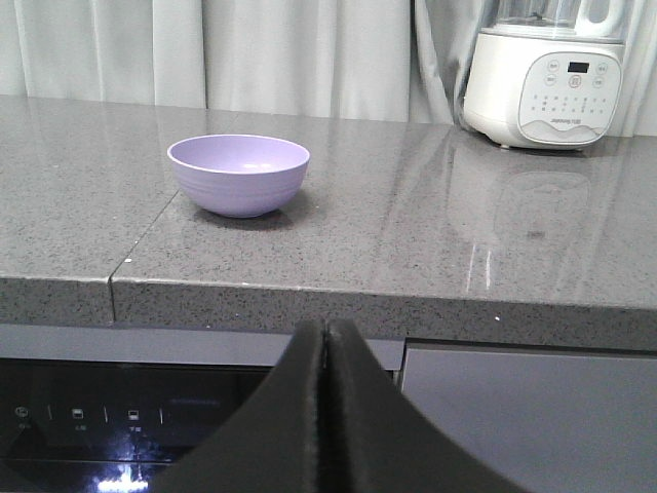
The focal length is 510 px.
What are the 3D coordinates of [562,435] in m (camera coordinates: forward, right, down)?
(0.453, 0.207, 0.181)

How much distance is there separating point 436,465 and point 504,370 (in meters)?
0.390

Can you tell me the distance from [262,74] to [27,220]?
1.886 feet

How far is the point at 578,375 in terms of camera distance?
0.424 m

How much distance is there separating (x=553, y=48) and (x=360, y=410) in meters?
0.761

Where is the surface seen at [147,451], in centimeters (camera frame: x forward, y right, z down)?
(46.0, -16.1, 19.7)

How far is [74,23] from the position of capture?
902 millimetres

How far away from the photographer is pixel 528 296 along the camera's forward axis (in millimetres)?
388

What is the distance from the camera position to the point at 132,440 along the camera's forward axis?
45.3 cm

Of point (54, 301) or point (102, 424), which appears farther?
point (102, 424)

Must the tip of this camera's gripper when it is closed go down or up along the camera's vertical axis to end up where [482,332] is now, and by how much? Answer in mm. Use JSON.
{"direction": "down", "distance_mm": 48}

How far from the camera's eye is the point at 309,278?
1.270ft

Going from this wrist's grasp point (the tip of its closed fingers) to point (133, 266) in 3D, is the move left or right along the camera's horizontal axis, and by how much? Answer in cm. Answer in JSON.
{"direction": "left", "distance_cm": 14.6}

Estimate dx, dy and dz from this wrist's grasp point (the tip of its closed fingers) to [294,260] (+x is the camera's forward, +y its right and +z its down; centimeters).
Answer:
(29.3, -2.7, -0.6)

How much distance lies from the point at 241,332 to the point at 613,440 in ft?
1.123

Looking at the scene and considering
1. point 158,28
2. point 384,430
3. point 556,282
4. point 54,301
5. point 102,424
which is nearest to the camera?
point 384,430

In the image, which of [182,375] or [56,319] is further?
[182,375]

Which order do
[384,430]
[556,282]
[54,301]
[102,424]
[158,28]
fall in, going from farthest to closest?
[158,28]
[102,424]
[556,282]
[54,301]
[384,430]

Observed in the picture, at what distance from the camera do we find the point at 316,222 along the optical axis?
48.9 centimetres

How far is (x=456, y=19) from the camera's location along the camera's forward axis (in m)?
0.929

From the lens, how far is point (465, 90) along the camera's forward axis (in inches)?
37.79

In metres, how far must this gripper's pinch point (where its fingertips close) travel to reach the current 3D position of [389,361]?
0.317

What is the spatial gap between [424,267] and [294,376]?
33.9 centimetres

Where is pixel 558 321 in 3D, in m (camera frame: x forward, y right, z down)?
(0.389, 0.175, 0.069)

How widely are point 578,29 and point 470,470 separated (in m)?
0.848

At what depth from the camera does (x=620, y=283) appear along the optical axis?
0.415m

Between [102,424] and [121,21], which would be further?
[121,21]
